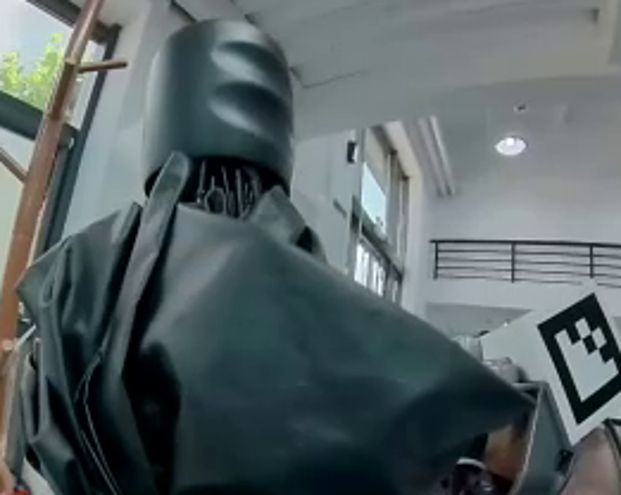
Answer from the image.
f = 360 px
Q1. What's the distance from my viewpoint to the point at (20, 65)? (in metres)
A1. 1.162

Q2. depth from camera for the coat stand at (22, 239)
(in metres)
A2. 0.386

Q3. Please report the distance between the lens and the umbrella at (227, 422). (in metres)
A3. 0.061

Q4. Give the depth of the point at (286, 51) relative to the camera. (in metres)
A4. 2.230

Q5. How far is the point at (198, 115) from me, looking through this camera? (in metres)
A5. 0.102

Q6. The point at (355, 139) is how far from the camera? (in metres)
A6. 3.731

